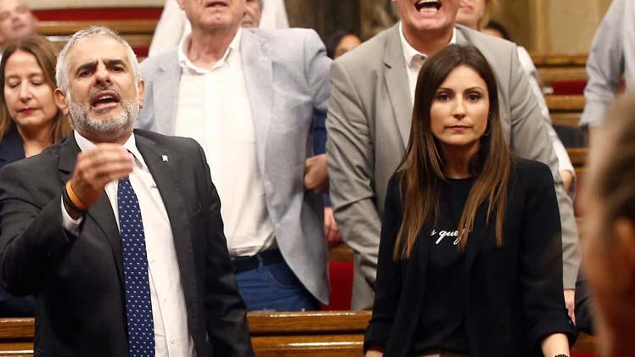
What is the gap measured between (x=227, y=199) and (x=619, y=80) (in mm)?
3630

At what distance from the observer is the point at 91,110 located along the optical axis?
6.04m

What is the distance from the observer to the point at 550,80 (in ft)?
47.9

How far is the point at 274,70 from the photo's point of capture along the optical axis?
8155mm

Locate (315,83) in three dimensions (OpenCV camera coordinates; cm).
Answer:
(-1, -26, 831)

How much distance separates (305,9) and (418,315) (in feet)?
32.5

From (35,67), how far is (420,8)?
3.40ft

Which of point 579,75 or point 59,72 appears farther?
point 579,75

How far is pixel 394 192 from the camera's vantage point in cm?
641

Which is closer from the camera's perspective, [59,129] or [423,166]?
[423,166]

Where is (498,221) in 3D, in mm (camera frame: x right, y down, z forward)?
(367, 88, 6097)

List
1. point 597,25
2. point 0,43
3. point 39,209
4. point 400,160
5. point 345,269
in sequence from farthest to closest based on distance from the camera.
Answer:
point 597,25 → point 0,43 → point 345,269 → point 400,160 → point 39,209

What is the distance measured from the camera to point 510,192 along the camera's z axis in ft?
20.3

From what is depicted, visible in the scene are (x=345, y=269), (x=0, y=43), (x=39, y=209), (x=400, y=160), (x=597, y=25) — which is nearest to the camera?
(x=39, y=209)

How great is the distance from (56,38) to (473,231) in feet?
28.7

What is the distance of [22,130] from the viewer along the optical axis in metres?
8.01

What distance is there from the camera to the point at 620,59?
11.0 meters

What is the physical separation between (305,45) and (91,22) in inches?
355

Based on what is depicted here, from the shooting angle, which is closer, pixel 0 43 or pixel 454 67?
pixel 454 67

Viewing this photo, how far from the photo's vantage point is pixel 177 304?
5880 millimetres

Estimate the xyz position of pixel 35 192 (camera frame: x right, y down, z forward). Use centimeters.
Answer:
(-55, 3, 593)

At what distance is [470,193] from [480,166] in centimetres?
17

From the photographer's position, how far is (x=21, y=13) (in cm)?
1261
